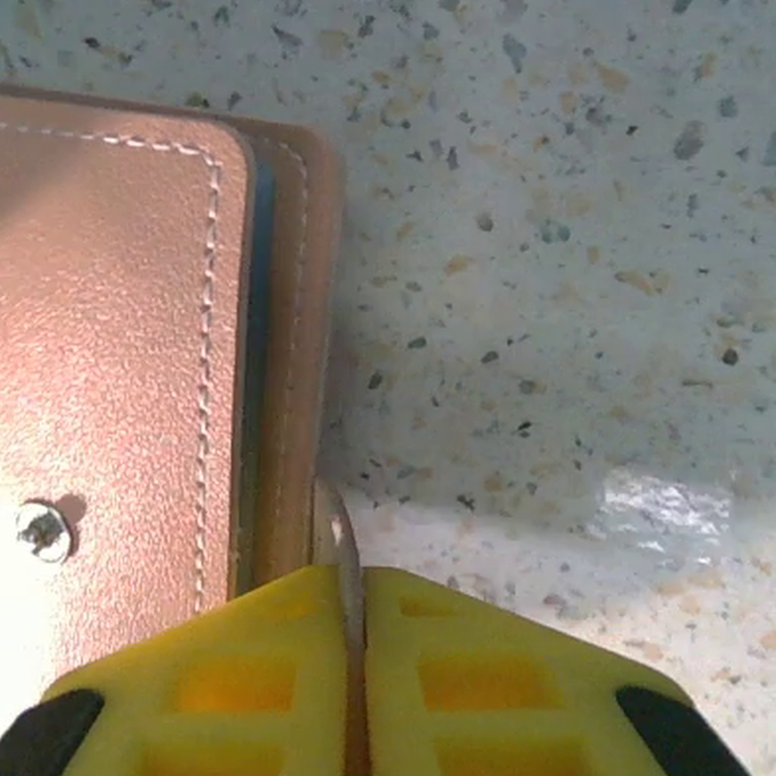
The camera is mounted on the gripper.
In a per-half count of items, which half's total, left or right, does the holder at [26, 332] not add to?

right

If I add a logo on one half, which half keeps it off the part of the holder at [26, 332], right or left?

right

